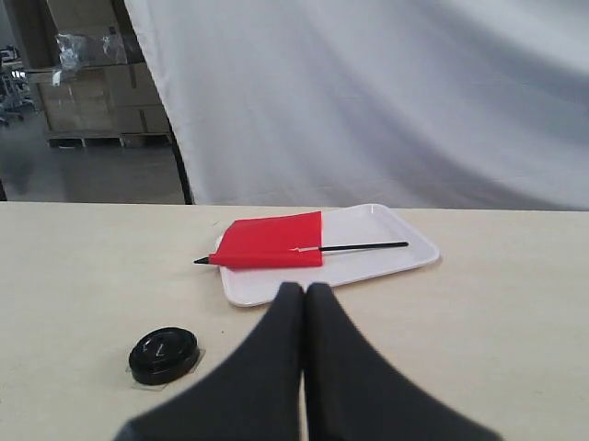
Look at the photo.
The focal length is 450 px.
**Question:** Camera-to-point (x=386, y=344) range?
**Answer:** 42.7 centimetres

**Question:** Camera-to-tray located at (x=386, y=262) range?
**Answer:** 55.9 centimetres

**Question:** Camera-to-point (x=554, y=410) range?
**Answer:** 34.1 centimetres

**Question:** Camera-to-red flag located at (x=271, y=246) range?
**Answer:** 58.7 centimetres

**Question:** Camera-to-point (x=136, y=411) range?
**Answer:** 38.3 centimetres

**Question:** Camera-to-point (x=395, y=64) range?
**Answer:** 110.7 centimetres

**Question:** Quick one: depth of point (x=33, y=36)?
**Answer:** 408.8 centimetres

